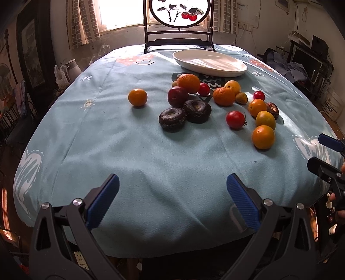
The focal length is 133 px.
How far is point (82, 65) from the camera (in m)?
1.039
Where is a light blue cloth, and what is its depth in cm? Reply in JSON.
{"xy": [129, 151], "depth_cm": 17.3}
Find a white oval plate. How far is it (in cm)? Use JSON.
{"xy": [210, 63], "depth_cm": 41.5}
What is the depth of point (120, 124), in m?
0.213
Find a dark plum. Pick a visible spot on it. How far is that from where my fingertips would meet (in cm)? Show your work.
Where the fingertips would meet: at (172, 171), depth ≈ 13.1 cm
Dark plum: at (178, 96), depth ≈ 22.2 cm
Ahead = object depth − fingertip depth = 22.2 − 13.1 = 9.1 cm
Right of the fingertips ≈ 1.0 cm
Down from the fingertips ≈ -10.4 cm
Distance = √(ahead² + right² + down²) = √(9.1² + 1.0² + (-10.4)²) = 13.9 cm
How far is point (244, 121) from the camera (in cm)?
19.2
